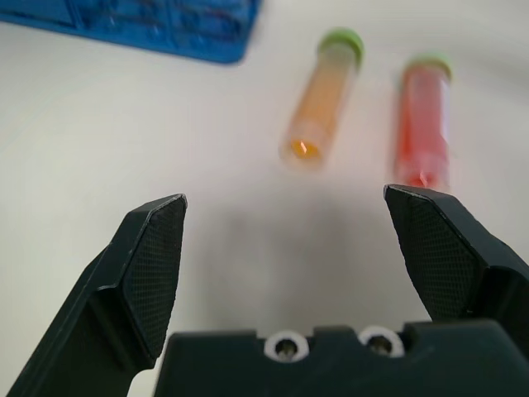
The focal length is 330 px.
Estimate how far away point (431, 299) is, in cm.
7.8
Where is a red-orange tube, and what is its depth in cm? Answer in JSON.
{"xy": [425, 121], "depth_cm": 19.9}
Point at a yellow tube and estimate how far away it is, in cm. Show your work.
Location: (323, 97)
Opposite edges: (304, 91), (345, 105)
Span in pixels = sqrt((345 - 304)^2 + (105 - 91)^2) = 43 px
Actual span ≈ 2.9 cm
Distance = focal length * actual span / span in pixels = 330 * 2.9 / 43 = 22.3 cm
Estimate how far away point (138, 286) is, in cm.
6.6
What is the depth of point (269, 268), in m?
0.160
